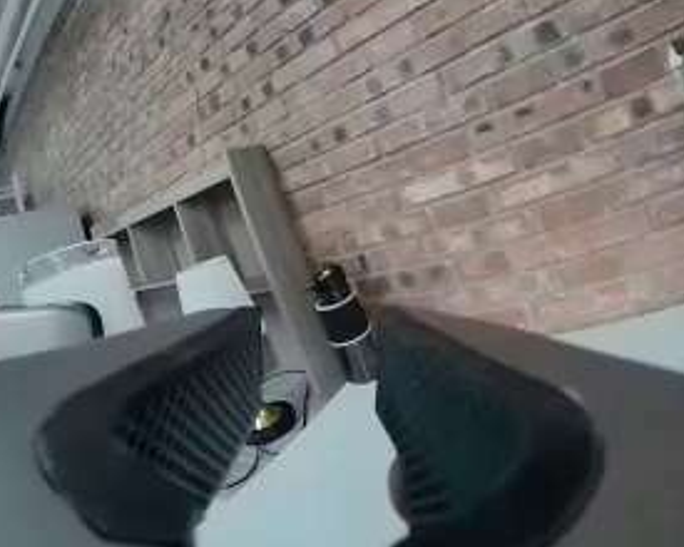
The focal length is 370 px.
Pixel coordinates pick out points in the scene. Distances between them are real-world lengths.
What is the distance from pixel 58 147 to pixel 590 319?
2388 mm

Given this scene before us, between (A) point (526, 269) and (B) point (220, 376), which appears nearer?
(B) point (220, 376)

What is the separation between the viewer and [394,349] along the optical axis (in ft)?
0.382

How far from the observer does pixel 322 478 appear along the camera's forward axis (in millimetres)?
626

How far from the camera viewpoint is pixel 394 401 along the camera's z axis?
0.121 meters

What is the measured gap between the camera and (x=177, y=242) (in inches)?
47.05

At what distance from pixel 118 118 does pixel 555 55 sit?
147.6cm

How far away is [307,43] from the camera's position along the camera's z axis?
717 millimetres

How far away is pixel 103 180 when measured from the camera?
1467 millimetres

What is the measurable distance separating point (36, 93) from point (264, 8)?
2070mm

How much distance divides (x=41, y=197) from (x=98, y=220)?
3.392 ft

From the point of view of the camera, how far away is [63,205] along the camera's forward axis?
1.521 m

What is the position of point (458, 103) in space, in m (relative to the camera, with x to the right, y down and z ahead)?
(0.219, -0.295, 0.620)

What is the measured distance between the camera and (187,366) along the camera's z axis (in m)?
0.093

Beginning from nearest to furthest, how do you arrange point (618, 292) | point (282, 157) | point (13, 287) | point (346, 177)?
point (618, 292)
point (346, 177)
point (282, 157)
point (13, 287)

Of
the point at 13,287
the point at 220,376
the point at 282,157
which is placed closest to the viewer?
the point at 220,376

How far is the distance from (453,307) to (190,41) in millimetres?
1000

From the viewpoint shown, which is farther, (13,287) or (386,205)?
(13,287)

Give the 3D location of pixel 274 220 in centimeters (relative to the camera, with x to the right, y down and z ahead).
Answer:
(-15.8, -12.1, 88.3)

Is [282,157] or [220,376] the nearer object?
[220,376]

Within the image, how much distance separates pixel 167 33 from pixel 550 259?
47.51 inches

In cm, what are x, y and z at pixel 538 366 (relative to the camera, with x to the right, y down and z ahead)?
(4.1, 2.1, 8.0)

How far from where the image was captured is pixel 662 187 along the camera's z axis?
51.3 cm
